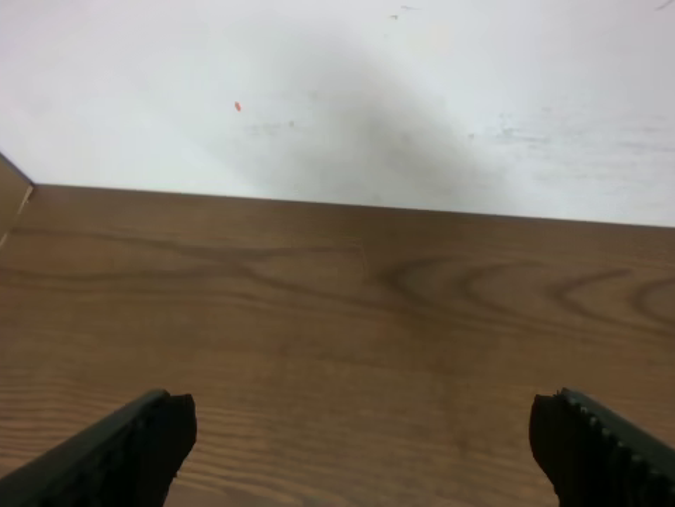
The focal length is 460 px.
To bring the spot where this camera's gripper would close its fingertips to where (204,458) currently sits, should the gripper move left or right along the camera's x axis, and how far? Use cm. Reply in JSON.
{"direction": "left", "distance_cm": 14.3}

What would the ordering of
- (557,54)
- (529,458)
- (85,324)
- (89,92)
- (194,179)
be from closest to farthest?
(557,54)
(529,458)
(89,92)
(85,324)
(194,179)

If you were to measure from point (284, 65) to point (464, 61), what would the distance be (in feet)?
0.54

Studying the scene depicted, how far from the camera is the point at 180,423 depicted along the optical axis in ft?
0.34

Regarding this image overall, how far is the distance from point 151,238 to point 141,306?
9.7 cm

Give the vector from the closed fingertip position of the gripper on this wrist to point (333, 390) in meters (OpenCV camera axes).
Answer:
(-0.008, 0.117, 0.409)

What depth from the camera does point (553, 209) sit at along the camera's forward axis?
560 mm

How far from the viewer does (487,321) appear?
0.52 m

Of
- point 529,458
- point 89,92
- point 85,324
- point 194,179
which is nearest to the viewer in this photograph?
point 529,458

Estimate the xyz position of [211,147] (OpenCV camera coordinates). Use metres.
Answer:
(-0.149, -0.127, 0.554)

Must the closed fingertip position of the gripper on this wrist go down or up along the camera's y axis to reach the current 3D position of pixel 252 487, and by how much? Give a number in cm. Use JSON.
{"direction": "down", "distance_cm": 20.4}

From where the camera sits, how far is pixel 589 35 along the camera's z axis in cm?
35.3

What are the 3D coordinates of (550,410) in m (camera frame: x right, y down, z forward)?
(0.045, 0.033, 0.093)

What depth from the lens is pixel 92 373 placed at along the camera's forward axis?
1.781 ft

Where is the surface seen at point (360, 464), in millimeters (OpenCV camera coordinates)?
(24, 215, 465)

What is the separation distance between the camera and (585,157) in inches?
18.56

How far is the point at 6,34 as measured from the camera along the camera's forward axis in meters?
0.45

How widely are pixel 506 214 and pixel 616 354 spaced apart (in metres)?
0.21

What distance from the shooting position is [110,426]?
0.08 m

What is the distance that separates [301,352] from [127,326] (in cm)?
21.8

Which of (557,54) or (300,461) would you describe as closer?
(557,54)

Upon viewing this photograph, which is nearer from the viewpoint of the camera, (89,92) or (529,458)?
(529,458)

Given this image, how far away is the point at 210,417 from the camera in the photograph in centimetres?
50.4

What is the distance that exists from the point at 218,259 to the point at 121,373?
6.79 inches

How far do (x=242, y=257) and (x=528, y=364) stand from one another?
1.207ft

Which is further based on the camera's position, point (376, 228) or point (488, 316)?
point (376, 228)

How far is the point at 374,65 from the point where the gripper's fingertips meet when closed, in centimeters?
38.0
